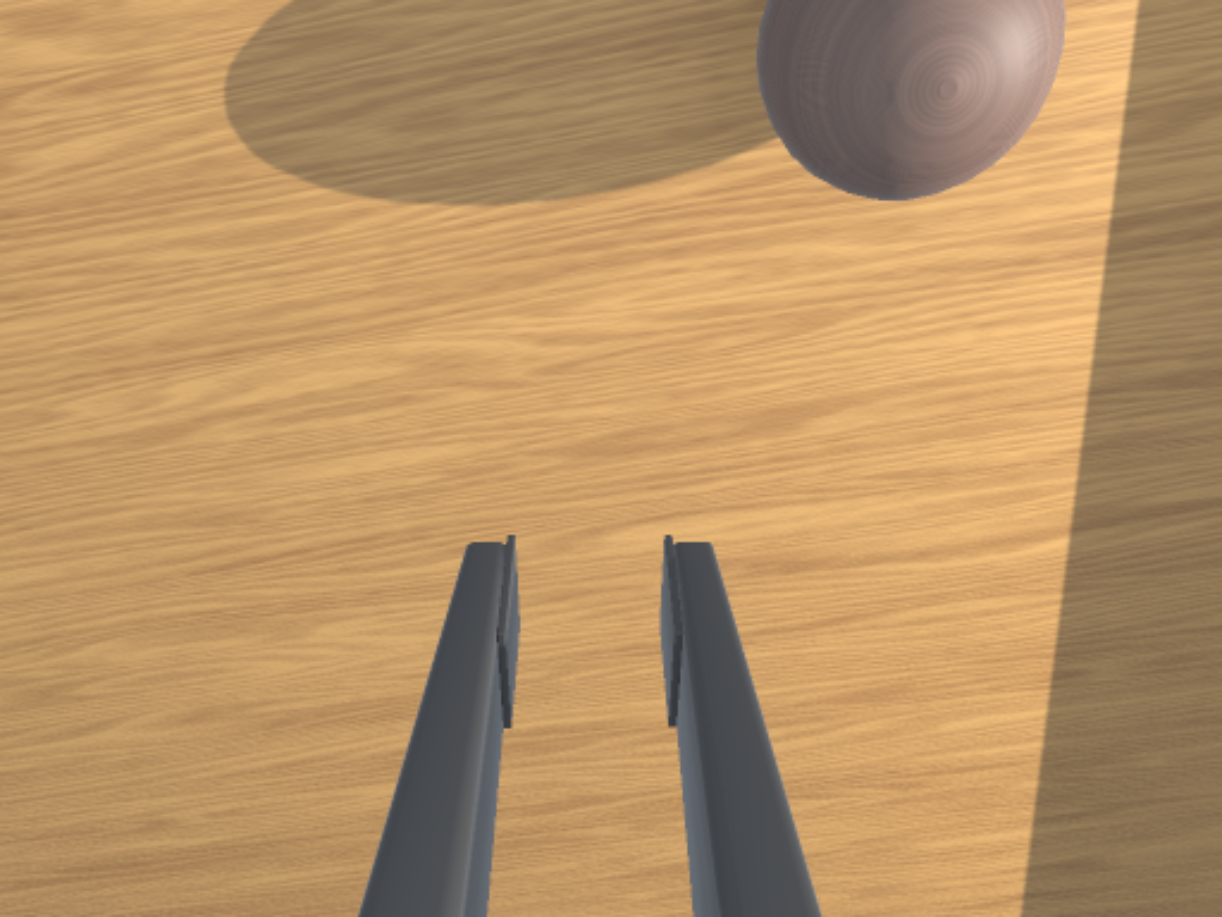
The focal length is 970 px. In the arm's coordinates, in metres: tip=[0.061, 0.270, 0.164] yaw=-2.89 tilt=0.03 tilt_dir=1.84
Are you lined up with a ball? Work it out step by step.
Ball: pixel (905, 87)
Where the gripper would land: (589, 148)
Offset right in the image ≈ 0.064 m
Offset up in the image ≈ 0.034 m
Image right, in the arm's axes = (cos(yaw), sin(yaw)) = (cos(-2.89), sin(-2.89)) = (-0.969, -0.249)
Image up, in the arm's axes = (-sin(yaw), cos(yaw)) = (0.249, -0.969)
Move = offset right * image right + offset up * image up = 0.064 * (-0.969, -0.249) + 0.034 * (0.249, -0.969) = (-0.054, -0.049) m
Target = tip + move = (0.061, 0.270) + (-0.054, -0.049) = (0.007, 0.221) m
Length of the move = sqrt((-0.054)^2 + (-0.049)^2) = 0.073 m
Lined up (within 0.02 m)? 0.073 >= 0.02, so no
